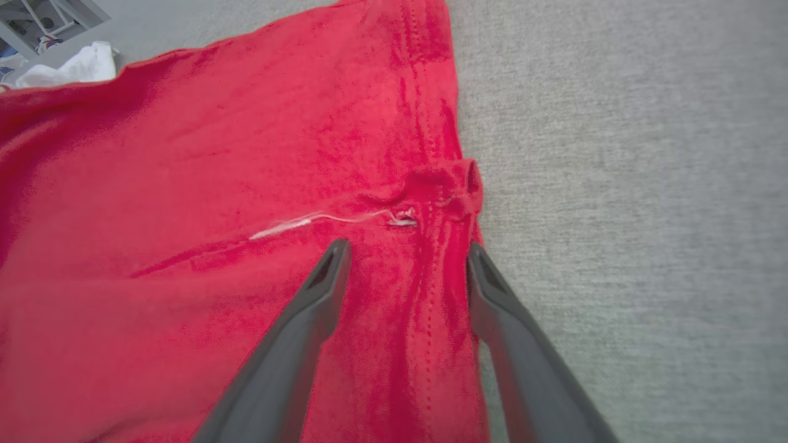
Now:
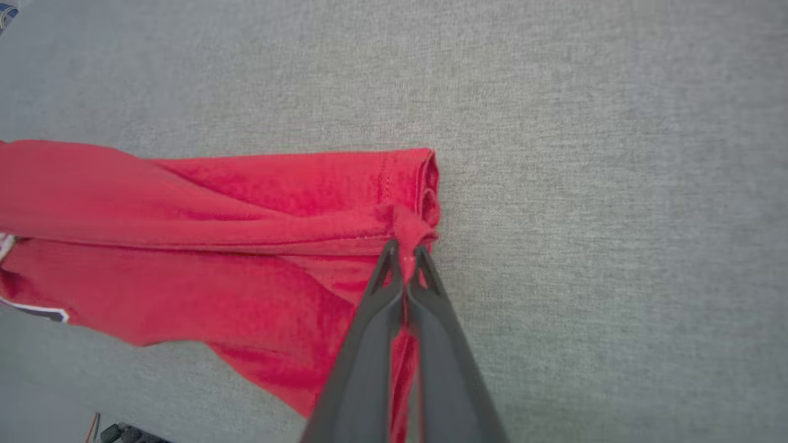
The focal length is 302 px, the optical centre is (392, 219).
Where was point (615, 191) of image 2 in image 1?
[690, 351]
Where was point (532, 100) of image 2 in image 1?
[559, 217]
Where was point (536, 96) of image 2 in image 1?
[564, 211]
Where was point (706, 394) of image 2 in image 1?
out of view
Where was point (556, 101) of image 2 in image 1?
[592, 219]
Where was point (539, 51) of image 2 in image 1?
[561, 153]
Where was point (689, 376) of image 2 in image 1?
out of view
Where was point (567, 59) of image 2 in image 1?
[599, 163]
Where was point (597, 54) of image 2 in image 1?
[637, 156]
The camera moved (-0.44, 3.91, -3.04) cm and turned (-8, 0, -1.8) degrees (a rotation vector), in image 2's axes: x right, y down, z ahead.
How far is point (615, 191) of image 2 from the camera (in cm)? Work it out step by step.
Same point in image 1: (690, 351)
Lens distortion: too large to triangulate
Depth by eye ≈ 11.5 cm
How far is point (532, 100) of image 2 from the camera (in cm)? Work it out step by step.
Same point in image 1: (559, 217)
Lens distortion: small
With the camera's turn undone = (559, 217) rotated by (8, 0, 1.8) degrees = (561, 180)
Parallax in y = 180 − 100 = 80 px
Pixels from centre = 180 − 219 = -39 px
Depth = (focal length × move down − pixels from centre × move ahead) / parallax = (302 × 3.91 − (-39) × (-3.04)) / 80 = (1180.82 − 118.56) / 80 = 1062.26 / 80 = 13.3 cm
